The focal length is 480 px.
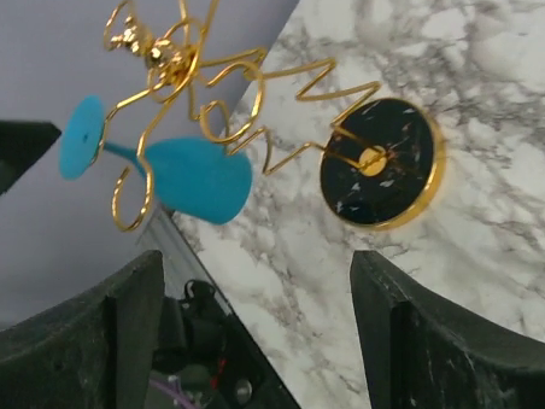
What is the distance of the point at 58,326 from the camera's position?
8.7 cm

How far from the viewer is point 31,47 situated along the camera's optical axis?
606mm

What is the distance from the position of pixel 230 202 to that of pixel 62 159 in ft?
0.528

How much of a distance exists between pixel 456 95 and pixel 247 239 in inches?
13.18

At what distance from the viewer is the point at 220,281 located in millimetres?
698

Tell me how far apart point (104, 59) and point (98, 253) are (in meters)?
0.348

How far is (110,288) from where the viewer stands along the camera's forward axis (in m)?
0.109

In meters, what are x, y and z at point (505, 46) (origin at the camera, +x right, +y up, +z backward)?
(0.241, 0.163, -0.481)

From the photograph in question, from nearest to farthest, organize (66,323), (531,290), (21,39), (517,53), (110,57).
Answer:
1. (66,323)
2. (531,290)
3. (517,53)
4. (21,39)
5. (110,57)

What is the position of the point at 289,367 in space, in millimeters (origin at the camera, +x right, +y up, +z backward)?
(21, -197, -576)

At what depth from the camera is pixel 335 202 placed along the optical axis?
22.01 inches

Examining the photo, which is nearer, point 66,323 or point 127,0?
point 66,323

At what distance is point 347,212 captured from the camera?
0.544 metres

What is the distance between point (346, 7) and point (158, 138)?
35.1 centimetres

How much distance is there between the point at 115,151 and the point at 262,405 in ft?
1.194

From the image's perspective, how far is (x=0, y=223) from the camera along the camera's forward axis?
28.08 inches

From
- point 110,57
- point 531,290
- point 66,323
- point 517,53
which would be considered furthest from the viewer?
point 110,57

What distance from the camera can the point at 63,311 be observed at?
0.311ft

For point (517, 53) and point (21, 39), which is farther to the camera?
point (21, 39)

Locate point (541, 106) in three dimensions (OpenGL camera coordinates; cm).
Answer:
(25.7, 9.3, -44.3)

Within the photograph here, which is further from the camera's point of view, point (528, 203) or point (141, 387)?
point (528, 203)

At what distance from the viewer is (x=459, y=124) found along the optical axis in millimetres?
495

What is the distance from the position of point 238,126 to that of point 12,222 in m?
0.375
